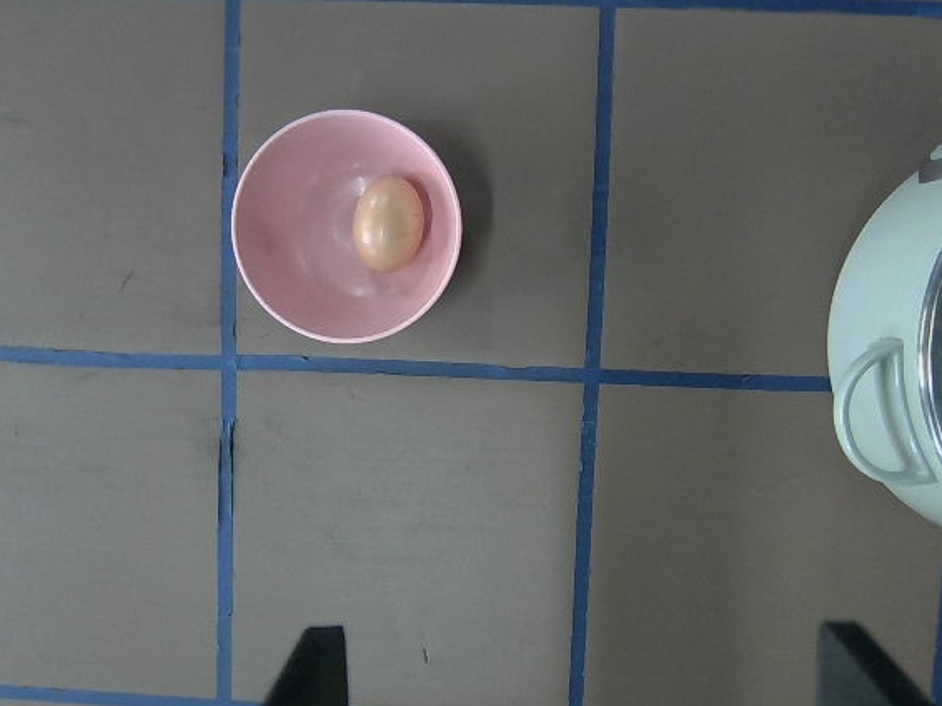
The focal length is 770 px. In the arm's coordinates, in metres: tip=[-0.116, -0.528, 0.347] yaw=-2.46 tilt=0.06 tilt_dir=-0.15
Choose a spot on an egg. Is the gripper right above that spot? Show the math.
Egg: pixel (388, 217)
Where the gripper would land: (559, 422)
Gap right in the image ≈ -0.102 m
Gap up in the image ≈ 0.129 m
Image right, in the arm's axes = (cos(yaw), sin(yaw)) = (cos(-2.46), sin(-2.46)) = (-0.777, -0.630)
Image up, in the arm's axes = (-sin(yaw), cos(yaw)) = (0.630, -0.777)
Move = gap right × image right + gap up × image up = -0.102 × (-0.777, -0.630) + 0.129 × (0.630, -0.777) = (0.161, -0.036) m
New position = tip + move = (-0.116, -0.528) + (0.161, -0.036) = (0.045, -0.564) m
Length of the move = √(0.161² + (-0.036)²) = 0.165 m
Lined up (within 0.02 m)? 0.165 ≥ 0.02, so no
